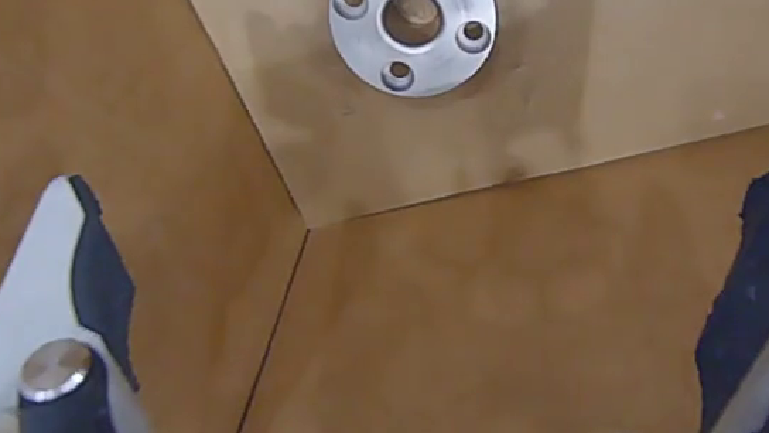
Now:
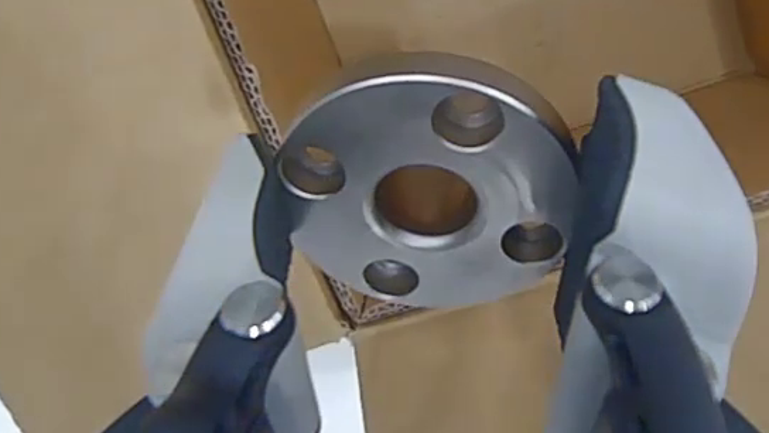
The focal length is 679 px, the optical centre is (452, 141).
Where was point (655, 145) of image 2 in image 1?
moved
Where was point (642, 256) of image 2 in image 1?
moved
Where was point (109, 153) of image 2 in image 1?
out of view
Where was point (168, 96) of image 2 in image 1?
out of view
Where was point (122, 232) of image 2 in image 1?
out of view
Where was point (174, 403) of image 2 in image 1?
on the gripper
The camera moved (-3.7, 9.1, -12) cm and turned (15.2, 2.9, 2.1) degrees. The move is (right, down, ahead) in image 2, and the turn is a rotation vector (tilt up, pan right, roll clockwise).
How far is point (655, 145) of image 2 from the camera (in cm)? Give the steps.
In image 1: it moved, so can't triangulate
Depth ~ 10.0 cm
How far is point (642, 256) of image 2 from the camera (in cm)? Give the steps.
In image 1: it moved, so can't triangulate
Depth ~ 9.1 cm
